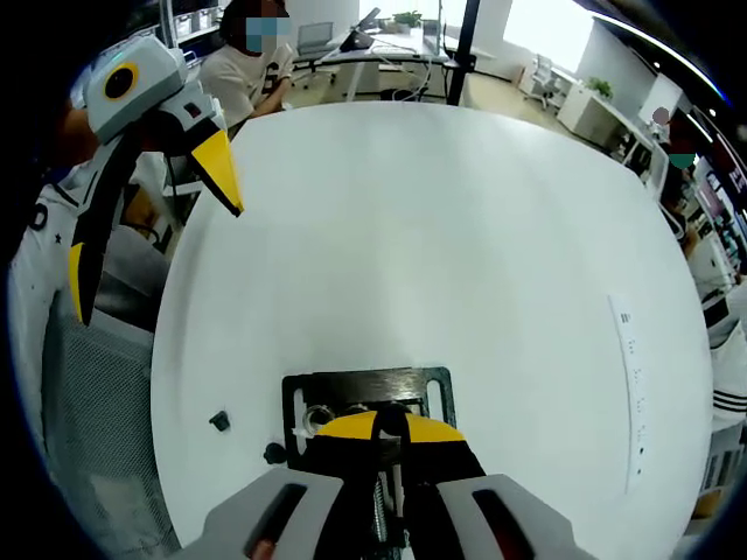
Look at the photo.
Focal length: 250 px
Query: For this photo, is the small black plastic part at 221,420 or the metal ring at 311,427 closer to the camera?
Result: The metal ring is closer.
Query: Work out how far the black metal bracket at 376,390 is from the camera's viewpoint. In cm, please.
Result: Somewhere near 14.6 cm.
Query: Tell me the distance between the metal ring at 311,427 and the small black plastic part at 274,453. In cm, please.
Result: Around 6.6 cm.
